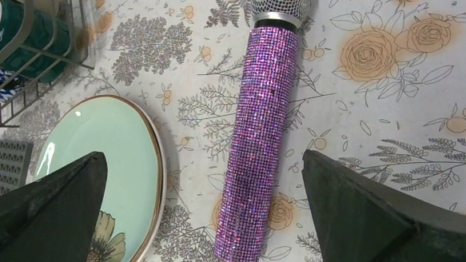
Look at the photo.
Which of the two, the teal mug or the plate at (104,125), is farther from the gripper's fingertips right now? teal mug
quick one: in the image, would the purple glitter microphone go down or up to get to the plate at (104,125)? down
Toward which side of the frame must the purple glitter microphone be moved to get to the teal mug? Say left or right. left
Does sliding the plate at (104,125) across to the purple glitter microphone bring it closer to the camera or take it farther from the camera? closer
